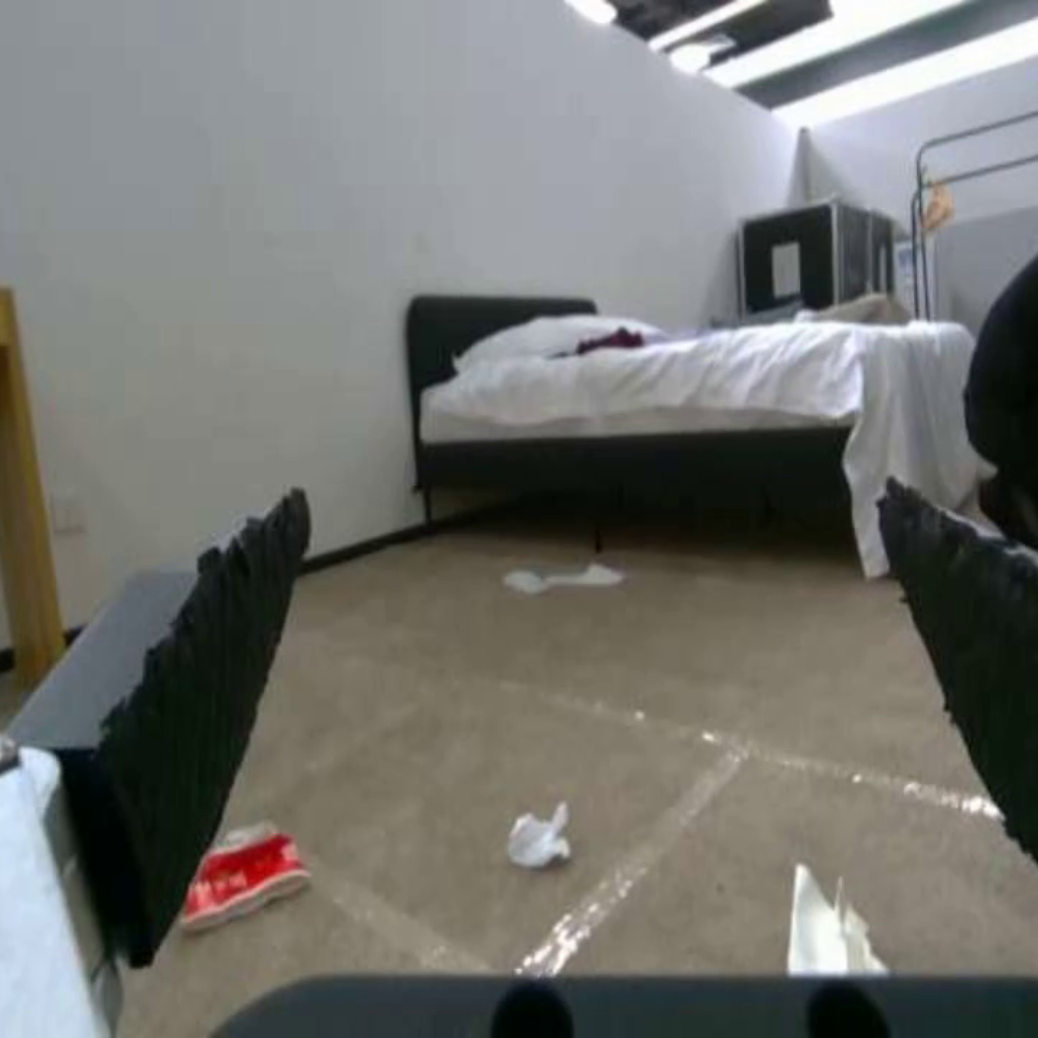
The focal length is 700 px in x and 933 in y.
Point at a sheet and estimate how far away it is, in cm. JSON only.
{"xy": [888, 384], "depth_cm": 191.1}
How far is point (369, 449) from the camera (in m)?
3.042
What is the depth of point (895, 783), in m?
1.052
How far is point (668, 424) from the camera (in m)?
2.394
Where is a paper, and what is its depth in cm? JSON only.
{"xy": [524, 581], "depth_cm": 236.0}
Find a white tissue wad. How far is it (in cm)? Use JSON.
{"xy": [538, 845], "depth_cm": 98.9}
